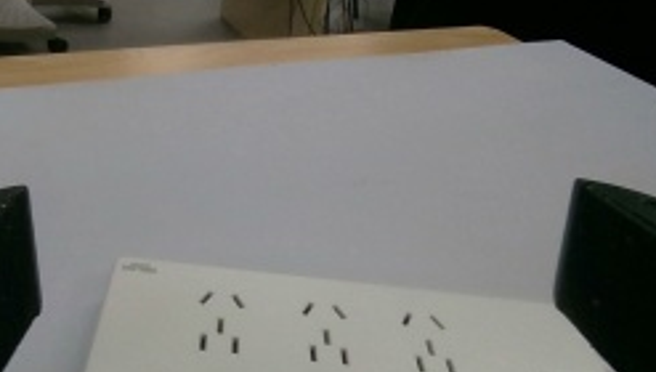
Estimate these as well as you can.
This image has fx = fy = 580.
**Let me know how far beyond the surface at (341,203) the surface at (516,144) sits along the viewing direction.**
116 mm farther.

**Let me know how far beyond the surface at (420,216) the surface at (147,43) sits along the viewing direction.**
1423 mm farther.

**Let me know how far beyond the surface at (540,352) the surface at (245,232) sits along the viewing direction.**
53 mm farther.

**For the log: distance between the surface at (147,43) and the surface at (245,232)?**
1643 mm or so.

